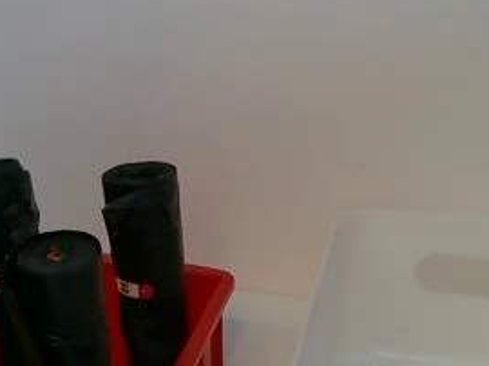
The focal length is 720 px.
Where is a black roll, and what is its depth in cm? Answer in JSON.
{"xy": [142, 194], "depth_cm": 42.4}
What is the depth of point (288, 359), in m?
0.530
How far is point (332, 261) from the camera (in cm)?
46.2
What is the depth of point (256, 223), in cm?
59.6
